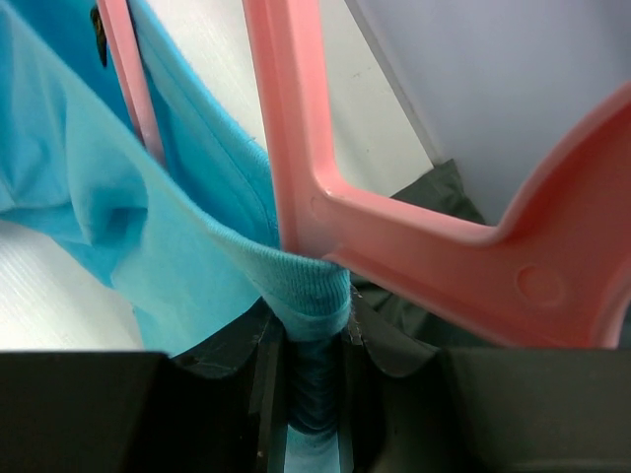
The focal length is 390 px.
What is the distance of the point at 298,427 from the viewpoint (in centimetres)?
10.6

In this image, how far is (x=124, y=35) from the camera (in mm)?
133

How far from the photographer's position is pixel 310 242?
9.3cm

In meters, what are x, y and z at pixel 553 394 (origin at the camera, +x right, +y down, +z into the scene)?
(0.019, 0.013, 0.031)

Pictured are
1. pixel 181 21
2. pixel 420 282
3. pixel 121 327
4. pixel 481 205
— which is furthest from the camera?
pixel 481 205

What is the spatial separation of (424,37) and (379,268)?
0.517 metres

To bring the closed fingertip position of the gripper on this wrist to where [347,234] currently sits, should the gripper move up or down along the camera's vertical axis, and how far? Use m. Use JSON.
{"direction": "up", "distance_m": 0.021}

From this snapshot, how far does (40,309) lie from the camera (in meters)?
0.324

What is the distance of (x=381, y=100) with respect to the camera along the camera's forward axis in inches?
20.81

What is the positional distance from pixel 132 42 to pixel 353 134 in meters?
0.388

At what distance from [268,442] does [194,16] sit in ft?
1.495

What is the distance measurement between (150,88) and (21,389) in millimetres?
135

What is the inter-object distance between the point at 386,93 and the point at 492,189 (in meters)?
0.205

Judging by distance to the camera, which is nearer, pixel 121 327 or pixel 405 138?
pixel 121 327

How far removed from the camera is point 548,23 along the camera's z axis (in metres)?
0.397

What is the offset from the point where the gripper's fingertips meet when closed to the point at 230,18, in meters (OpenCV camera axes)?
(-0.092, -0.265, 0.285)

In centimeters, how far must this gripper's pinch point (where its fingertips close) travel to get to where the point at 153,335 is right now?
24.2

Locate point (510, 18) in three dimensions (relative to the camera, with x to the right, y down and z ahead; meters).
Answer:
(0.216, -0.237, 0.419)

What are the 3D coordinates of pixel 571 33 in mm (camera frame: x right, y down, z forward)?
(263, -205, 389)

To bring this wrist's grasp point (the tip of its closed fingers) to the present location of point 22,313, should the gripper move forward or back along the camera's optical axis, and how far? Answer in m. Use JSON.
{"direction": "forward", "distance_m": 0.169}

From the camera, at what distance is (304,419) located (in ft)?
0.343

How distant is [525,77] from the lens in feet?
1.447

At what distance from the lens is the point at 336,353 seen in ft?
0.323

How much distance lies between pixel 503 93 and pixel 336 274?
47.9cm

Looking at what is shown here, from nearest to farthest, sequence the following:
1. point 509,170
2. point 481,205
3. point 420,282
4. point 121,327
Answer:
point 420,282 < point 121,327 < point 509,170 < point 481,205

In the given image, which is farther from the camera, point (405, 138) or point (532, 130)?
point (405, 138)

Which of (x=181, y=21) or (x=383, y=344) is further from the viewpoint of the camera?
(x=181, y=21)
